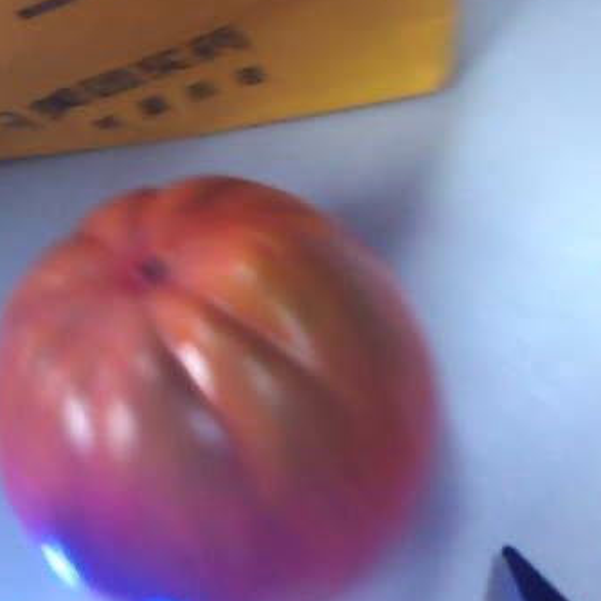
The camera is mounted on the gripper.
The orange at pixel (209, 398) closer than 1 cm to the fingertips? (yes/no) no
